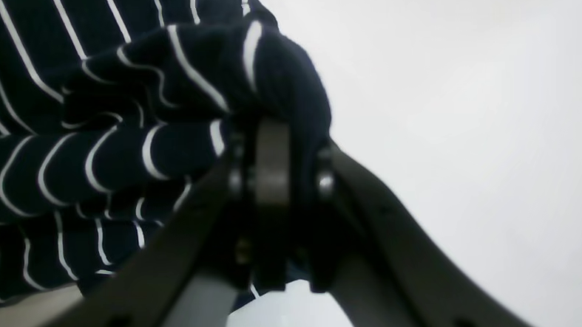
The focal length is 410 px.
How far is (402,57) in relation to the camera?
0.959 feet

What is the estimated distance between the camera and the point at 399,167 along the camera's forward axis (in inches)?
11.58

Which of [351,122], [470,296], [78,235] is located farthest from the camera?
[351,122]

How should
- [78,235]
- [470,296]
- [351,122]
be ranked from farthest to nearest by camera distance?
[351,122], [78,235], [470,296]

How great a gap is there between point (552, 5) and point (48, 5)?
33.2 cm

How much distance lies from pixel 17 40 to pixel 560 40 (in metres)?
0.356

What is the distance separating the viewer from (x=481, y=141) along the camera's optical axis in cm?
29.7

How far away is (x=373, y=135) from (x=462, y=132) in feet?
0.215

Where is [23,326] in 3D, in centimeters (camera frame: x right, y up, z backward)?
(-16.1, -9.9, -23.9)

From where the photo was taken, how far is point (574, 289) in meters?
0.305

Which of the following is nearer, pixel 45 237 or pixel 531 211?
pixel 45 237

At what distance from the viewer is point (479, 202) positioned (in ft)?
0.979

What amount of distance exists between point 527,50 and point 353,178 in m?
0.272

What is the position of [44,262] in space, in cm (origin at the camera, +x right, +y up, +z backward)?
(-13.0, -5.2, -21.1)

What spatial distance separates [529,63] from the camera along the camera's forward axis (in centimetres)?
29.8

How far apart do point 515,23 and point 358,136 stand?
14.0cm

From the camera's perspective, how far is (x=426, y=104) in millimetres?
294

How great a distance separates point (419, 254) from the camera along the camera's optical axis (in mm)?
71

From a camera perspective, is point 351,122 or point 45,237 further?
point 351,122

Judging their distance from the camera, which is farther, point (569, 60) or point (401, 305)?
point (569, 60)

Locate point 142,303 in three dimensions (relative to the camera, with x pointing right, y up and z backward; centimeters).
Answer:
(-2.3, -2.1, -6.1)

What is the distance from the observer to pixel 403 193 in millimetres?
295

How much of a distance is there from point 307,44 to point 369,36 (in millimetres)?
45
